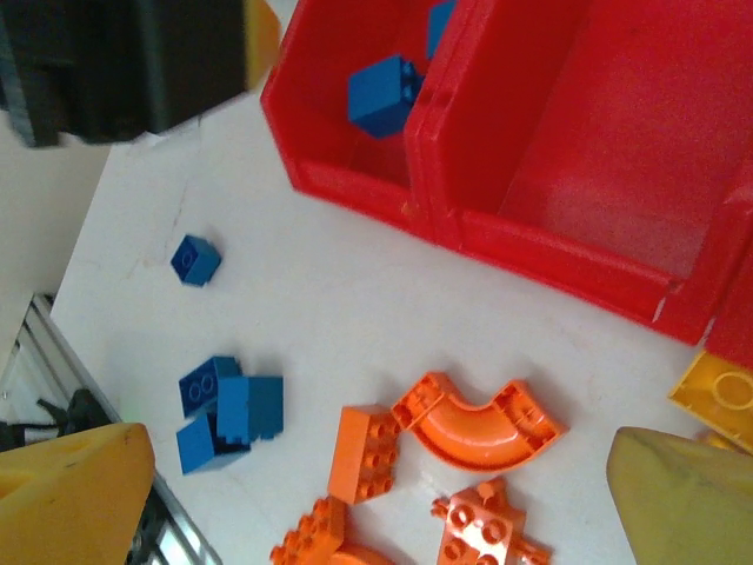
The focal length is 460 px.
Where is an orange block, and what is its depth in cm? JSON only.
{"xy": [365, 458], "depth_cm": 24.4}
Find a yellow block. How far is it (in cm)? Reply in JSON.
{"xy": [714, 391], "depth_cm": 16.9}
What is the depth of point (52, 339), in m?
0.566
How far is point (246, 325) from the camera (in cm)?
36.1
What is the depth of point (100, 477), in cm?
7.8
